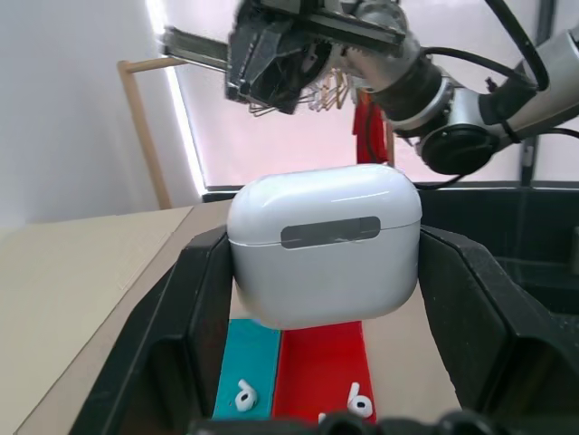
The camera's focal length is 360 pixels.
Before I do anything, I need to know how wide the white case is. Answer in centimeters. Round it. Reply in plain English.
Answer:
5 centimeters wide.
